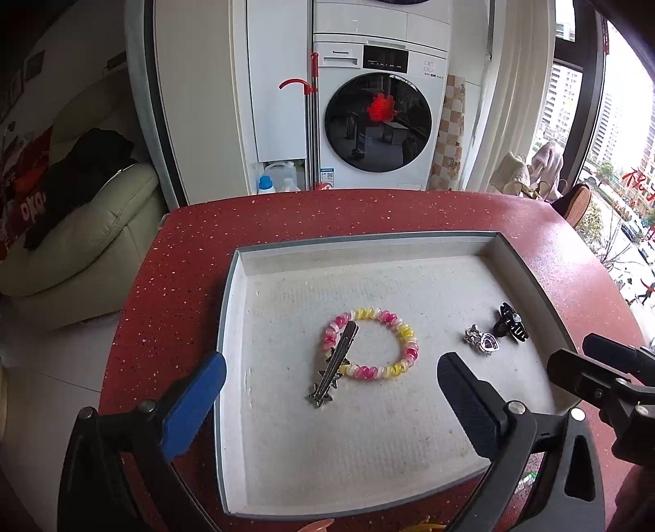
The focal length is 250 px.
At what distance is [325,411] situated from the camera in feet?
0.519

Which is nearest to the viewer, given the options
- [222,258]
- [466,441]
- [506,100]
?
[466,441]

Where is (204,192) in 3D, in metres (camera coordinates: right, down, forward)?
(-0.474, -0.328, 0.832)

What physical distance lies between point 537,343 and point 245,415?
27.2cm

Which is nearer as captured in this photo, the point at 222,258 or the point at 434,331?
the point at 434,331

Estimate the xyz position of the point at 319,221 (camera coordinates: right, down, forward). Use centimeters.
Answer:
(-1.3, -7.3, 31.0)

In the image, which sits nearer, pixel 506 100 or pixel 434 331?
pixel 434 331

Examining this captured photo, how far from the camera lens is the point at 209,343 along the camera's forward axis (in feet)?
0.643

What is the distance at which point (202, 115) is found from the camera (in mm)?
608

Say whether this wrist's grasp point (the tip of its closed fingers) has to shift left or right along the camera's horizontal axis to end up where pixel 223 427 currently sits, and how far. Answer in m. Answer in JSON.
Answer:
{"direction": "left", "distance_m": 0.064}

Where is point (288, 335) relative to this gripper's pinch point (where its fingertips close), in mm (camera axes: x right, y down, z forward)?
(-33, 11, 69)

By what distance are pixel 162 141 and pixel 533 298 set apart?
3.422ft

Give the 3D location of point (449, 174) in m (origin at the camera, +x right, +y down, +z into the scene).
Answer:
(0.662, -0.586, 1.202)

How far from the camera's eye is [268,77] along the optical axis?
30.33 inches

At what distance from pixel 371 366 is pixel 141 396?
7.86 inches

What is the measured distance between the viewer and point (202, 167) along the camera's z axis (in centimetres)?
75.2

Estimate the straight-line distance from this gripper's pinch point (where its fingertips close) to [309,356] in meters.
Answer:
0.063

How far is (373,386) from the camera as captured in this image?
16.9cm

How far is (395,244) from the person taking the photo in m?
0.240

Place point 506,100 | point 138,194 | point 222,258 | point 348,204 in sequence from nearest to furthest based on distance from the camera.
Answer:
point 222,258, point 348,204, point 138,194, point 506,100

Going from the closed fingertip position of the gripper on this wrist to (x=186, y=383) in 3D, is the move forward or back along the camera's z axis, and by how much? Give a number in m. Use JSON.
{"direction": "back", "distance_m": 0.054}

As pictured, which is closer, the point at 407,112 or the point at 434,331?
the point at 434,331

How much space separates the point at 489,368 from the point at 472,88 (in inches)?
57.71

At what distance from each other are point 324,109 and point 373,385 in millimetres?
1070

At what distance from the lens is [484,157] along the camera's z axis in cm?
95.5

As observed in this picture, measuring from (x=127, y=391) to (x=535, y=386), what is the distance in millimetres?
366

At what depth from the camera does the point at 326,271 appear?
0.246 m
